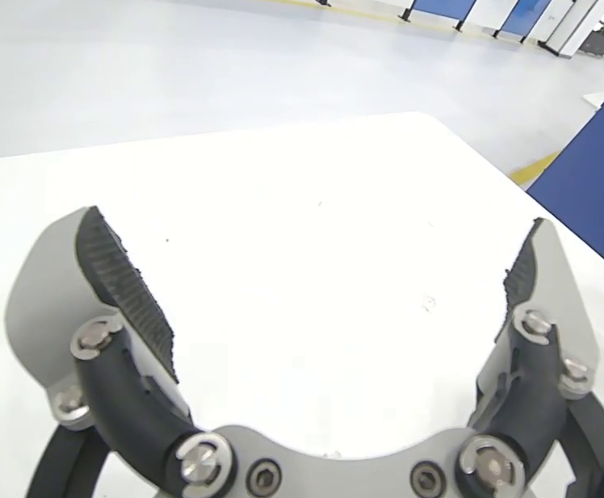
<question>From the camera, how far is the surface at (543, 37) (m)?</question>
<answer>approximately 5.556 meters</answer>
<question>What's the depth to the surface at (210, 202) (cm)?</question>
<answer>approximately 39.7 centimeters</answer>
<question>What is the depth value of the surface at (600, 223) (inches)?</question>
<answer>approximately 47.8 inches</answer>
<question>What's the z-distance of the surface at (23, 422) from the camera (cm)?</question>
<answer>approximately 23.8 centimeters</answer>
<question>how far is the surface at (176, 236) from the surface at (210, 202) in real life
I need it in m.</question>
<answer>approximately 0.056 meters</answer>
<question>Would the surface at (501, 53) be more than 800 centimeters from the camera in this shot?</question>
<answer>no</answer>
